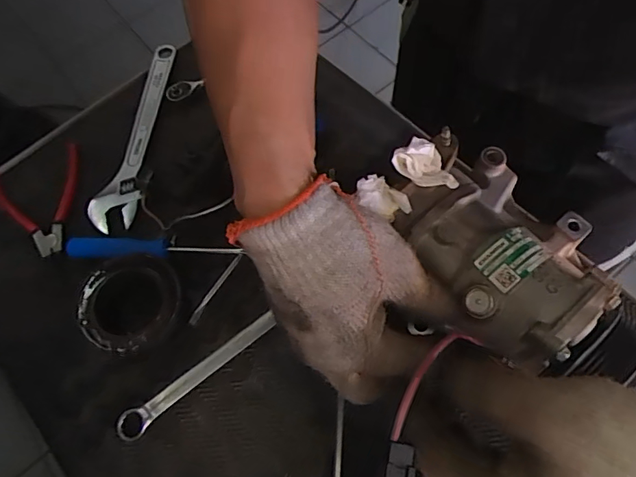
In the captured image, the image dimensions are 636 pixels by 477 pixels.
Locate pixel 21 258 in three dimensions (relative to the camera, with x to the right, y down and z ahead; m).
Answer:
(-0.288, 0.019, 0.472)

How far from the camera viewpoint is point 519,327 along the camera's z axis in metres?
0.288

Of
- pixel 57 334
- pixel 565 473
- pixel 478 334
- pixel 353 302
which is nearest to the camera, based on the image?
pixel 565 473

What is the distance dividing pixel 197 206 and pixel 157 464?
0.231 m

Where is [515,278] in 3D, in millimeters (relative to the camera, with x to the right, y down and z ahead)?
(125, 25, 294)

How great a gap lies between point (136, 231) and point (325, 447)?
0.909ft

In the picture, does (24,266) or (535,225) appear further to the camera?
(24,266)

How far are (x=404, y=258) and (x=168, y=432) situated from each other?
10.36 inches

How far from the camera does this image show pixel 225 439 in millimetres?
398

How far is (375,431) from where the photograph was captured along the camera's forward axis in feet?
1.255

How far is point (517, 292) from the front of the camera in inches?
11.51

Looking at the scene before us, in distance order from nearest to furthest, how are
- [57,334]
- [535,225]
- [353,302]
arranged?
[353,302] < [535,225] < [57,334]

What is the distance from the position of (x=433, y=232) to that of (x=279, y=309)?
0.122 metres

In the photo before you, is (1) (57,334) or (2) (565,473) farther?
(1) (57,334)

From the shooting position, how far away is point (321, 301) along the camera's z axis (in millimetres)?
258

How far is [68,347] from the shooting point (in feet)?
1.495

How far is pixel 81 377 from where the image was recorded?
1.389 ft

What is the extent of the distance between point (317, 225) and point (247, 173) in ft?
0.172

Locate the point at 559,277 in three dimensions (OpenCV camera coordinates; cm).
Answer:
(15.4, 2.5, 29.6)

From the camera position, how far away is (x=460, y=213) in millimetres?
331

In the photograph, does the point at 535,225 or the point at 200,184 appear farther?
the point at 200,184

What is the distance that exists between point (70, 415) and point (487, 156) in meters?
0.405

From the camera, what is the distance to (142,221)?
1.595 ft
